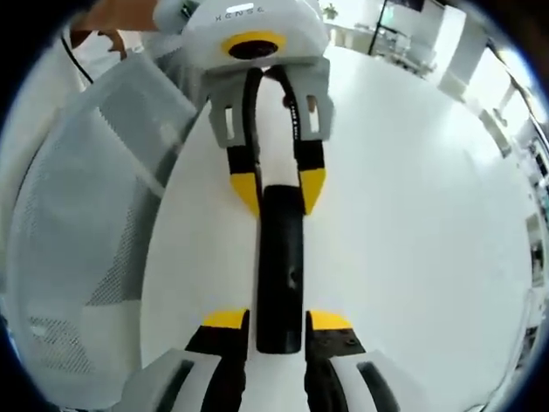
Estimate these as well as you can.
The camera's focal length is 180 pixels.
From the lens, the point at x=174, y=320 is about 5.2 inches away.
From the lens, the point at x=343, y=133 is about 9.0 inches away.
From the lens, the point at x=253, y=72 is about 4.3 inches away.
